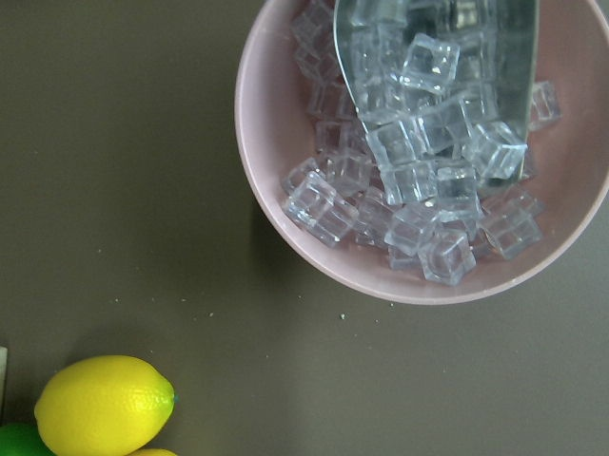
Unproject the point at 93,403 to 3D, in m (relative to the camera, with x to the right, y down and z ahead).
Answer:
(-0.135, 0.113, 0.280)

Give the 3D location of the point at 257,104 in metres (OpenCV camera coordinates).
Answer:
(-0.027, -0.069, 0.249)

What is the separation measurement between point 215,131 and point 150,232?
0.091 m

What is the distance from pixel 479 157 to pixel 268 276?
0.564 ft

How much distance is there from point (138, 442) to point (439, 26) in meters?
0.315

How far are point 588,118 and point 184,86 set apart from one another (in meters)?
0.267

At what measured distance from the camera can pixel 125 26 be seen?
1.089ft

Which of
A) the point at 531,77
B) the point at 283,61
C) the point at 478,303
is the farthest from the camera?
the point at 478,303

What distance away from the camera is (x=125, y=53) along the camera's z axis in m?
0.332

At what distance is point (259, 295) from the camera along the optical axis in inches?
13.11

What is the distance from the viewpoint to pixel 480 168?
23.8 centimetres

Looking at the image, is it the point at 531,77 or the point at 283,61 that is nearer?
the point at 531,77

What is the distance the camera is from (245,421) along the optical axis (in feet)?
1.102

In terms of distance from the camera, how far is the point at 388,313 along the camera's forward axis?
329 mm

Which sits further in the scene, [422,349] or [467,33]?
[422,349]

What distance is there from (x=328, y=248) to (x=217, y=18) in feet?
0.645

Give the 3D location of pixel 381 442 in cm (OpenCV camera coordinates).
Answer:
(5.7, 16.3, 33.2)

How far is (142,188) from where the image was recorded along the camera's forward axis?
33.4 centimetres

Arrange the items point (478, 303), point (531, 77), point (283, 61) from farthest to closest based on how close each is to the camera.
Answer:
point (478, 303) → point (283, 61) → point (531, 77)

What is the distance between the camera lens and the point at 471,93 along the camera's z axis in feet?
0.772

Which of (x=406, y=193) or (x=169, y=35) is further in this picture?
(x=169, y=35)

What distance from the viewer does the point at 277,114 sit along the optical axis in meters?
0.278

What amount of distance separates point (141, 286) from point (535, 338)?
298 mm
